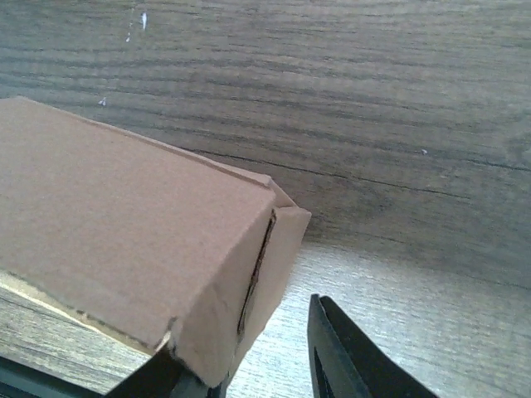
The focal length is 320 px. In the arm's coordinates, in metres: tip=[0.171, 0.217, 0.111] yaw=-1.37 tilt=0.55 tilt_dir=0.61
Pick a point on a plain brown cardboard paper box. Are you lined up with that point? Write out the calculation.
Plain brown cardboard paper box: at (133, 232)
Where the gripper would land: (308, 266)
Error right in the image ≈ -0.023 m
Error up in the image ≈ 0.026 m
Image right, in the arm's axes = (cos(yaw), sin(yaw)) = (cos(-1.37), sin(-1.37)) = (0.199, -0.980)
Image up, in the arm's axes = (-sin(yaw), cos(yaw)) = (0.980, 0.199)
Move = error right × image right + error up × image up = -0.023 × (0.199, -0.980) + 0.026 × (0.980, 0.199) = (0.021, 0.028) m
Target = tip + move = (0.171, 0.217) + (0.021, 0.028) = (0.192, 0.245) m
Length of the move = √(0.021² + 0.028²) = 0.035 m
Lined up (within 0.02 m)? 0.035 ≥ 0.02, so no
